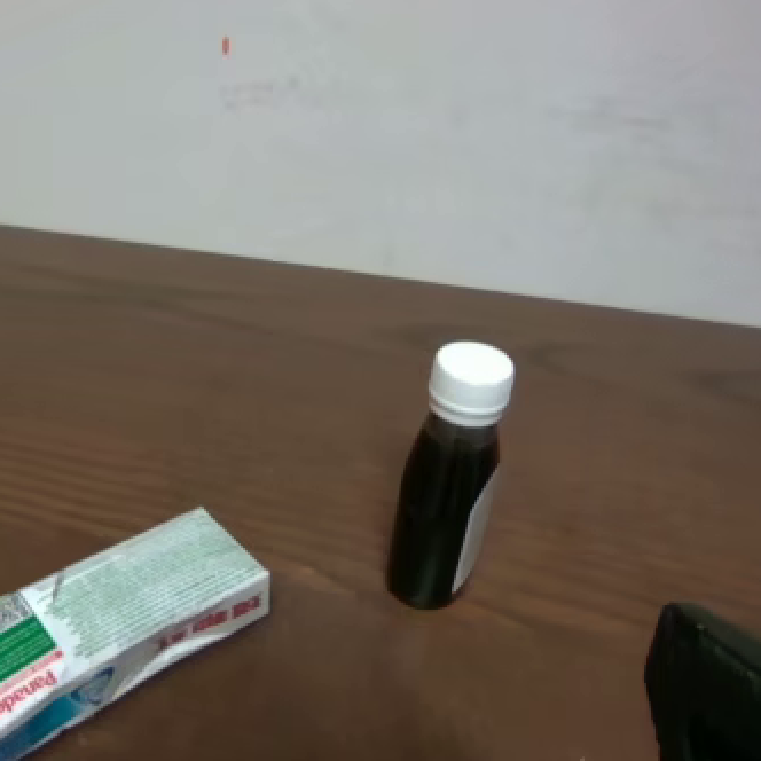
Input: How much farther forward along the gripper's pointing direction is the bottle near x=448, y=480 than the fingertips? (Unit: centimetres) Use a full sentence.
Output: The approach-axis offset between the TCP and the bottle near x=448, y=480 is 16.9 centimetres.
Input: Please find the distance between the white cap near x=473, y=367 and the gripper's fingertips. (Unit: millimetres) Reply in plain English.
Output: Straight-line range from the fingertips to the white cap near x=473, y=367: 193 millimetres.
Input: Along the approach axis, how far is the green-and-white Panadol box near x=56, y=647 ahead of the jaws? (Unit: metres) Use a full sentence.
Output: In the pointing direction, the distance still to close between the jaws and the green-and-white Panadol box near x=56, y=647 is 0.118 metres.
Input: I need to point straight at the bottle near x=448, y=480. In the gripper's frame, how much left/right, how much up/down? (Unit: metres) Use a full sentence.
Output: The in-plane displacement from the gripper axis to the bottle near x=448, y=480 amounts to 0.065 metres right and 0.087 metres down.
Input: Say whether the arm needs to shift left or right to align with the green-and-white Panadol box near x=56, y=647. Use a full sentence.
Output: The lateral correction needed for the green-and-white Panadol box near x=56, y=647 is to the left.
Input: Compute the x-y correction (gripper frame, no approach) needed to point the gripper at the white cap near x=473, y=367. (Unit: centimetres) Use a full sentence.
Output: The alignment correction needed for the white cap near x=473, y=367 in the gripper's own frame is 7.1 centimetres right and 4.2 centimetres down.
